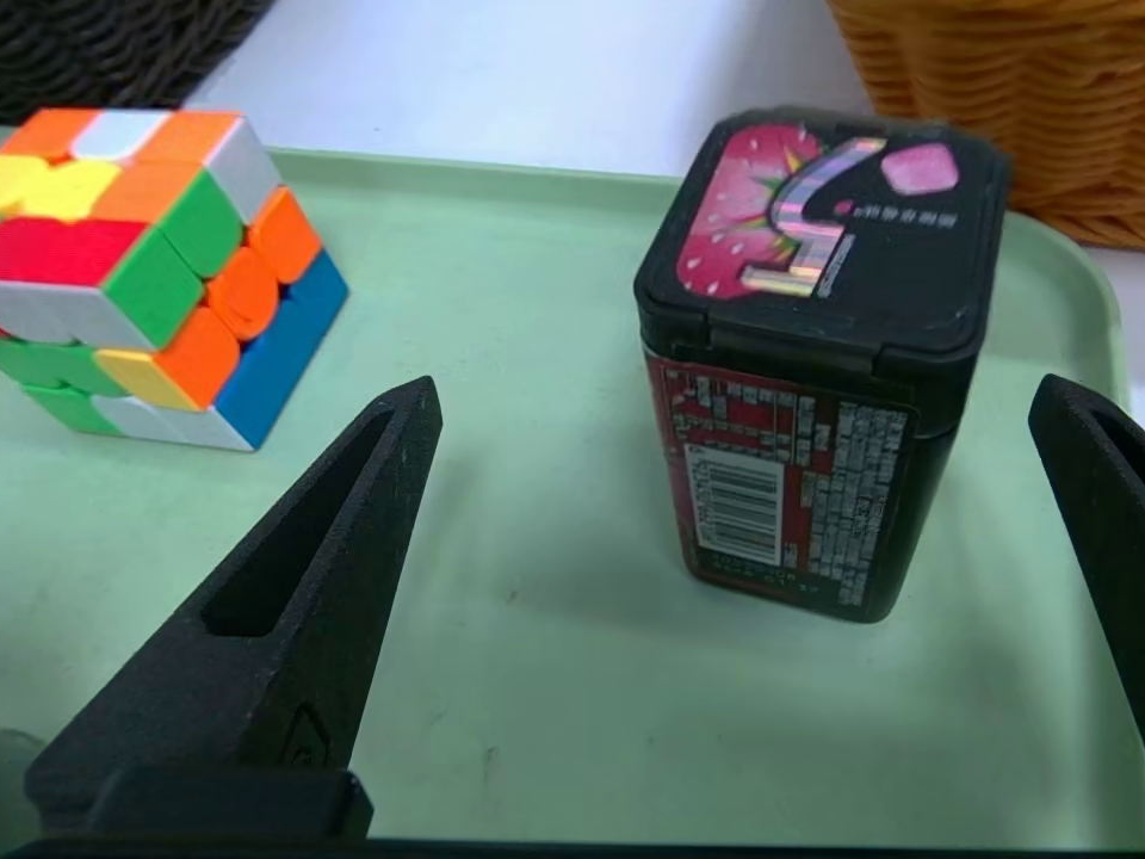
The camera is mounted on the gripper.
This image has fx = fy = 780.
(1) What's the minimum gripper opening that fits around the dark container located at (x=821, y=359)?
Solution: ~4.3 cm
(2) What's the camera depth reading for the green tray located at (x=515, y=668)?
Solution: ~15.6 cm
(3) Estimate the camera's range to the dark container located at (x=821, y=359).
Solution: ~9.5 cm
(4) How long is the dark container located at (x=821, y=359), as best you can tell?
Solution: ~8.8 cm
